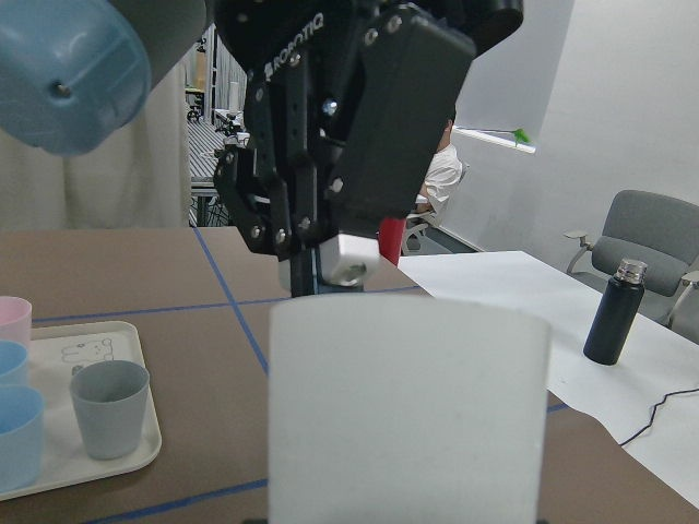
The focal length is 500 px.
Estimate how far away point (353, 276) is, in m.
0.197
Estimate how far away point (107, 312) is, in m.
0.815
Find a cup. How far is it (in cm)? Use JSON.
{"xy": [404, 404], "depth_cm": 11.3}
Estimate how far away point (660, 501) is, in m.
0.589
